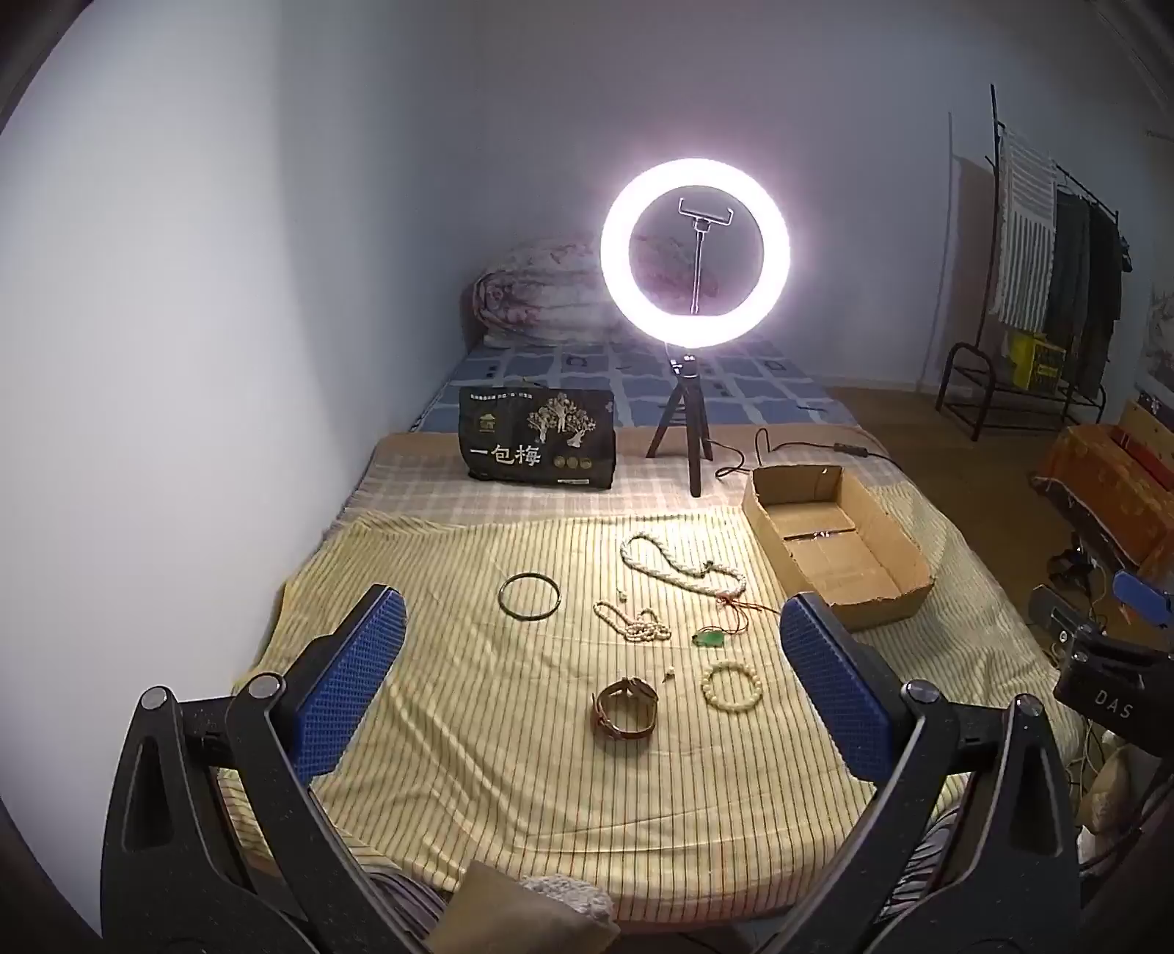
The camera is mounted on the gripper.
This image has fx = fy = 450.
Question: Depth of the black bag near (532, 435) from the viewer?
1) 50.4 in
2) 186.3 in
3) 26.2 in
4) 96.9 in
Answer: 3)

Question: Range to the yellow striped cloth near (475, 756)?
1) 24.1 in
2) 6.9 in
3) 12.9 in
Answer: 3)

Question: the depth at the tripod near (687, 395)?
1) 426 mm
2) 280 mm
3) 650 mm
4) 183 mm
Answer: 3)

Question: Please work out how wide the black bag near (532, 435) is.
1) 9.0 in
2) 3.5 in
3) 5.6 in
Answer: 3)

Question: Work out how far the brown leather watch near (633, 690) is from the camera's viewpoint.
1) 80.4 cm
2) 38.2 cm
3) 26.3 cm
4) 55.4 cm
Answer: 2)

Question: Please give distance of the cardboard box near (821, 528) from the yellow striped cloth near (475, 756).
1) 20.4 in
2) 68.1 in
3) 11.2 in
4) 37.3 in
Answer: 1)

